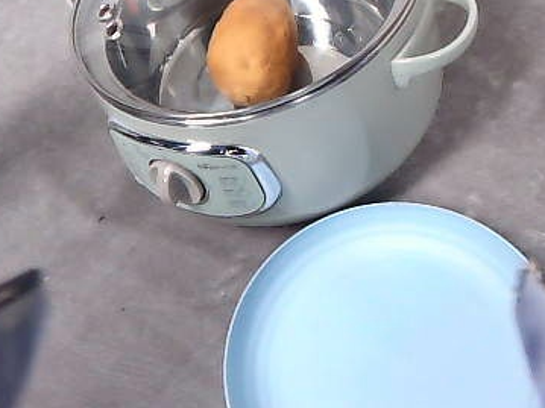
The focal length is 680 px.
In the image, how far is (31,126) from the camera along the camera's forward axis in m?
0.619

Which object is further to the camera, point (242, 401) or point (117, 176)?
point (117, 176)

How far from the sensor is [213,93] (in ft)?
1.789

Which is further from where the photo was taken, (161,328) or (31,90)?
(31,90)

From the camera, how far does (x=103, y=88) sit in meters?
0.427

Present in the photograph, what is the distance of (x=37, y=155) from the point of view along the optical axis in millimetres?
597

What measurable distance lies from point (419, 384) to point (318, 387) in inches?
2.38

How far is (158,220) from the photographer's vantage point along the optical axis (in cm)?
52.7

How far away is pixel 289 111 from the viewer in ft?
1.251

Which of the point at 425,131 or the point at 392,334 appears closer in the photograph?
the point at 392,334

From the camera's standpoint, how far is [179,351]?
1.526ft

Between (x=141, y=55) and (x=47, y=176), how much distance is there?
0.500 feet

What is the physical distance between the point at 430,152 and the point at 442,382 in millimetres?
171

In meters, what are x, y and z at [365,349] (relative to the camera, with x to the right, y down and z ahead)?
(0.057, 0.089, 0.428)

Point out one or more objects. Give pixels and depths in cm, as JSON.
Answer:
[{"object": "potato", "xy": [251, 49], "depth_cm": 46.3}]

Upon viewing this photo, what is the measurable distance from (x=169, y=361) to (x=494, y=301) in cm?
21.2

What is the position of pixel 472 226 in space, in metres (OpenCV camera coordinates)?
(0.127, 0.014, 0.433)

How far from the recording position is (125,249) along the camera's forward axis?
0.520m
